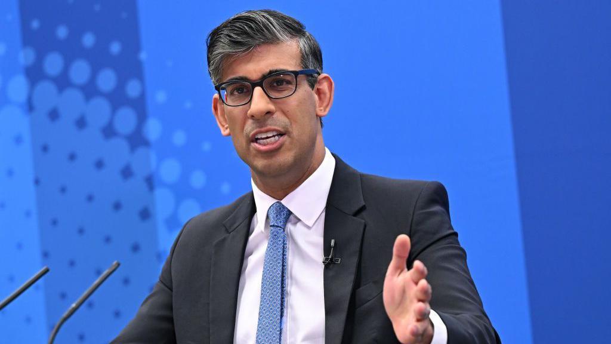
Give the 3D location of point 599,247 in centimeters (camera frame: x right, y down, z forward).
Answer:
(105, 27, 490)

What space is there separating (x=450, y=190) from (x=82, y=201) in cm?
192

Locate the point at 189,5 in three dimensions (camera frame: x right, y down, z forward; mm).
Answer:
(-510, -732, 6039)

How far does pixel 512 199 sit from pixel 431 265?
171 centimetres

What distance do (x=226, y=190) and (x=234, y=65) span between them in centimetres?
207

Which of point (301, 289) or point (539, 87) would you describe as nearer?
point (301, 289)

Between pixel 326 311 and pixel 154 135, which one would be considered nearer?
pixel 326 311

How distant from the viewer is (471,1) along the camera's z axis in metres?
5.24

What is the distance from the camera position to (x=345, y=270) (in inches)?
141

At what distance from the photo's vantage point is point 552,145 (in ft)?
16.4

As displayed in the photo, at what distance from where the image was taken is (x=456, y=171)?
5.24 m

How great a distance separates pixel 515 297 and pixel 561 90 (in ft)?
2.56

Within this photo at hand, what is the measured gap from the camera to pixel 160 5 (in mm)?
6148

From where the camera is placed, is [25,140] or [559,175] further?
[25,140]

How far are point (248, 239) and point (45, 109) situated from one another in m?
2.71

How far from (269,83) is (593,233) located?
5.26 feet

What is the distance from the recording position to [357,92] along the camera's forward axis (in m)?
5.52

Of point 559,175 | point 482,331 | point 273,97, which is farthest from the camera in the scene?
point 559,175

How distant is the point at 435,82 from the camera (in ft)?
17.4

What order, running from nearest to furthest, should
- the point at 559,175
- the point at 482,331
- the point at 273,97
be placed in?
the point at 482,331 → the point at 273,97 → the point at 559,175

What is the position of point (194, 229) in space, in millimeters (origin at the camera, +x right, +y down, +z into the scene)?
(-347, 179, 4309)

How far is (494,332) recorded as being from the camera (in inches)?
133

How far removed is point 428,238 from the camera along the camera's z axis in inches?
140
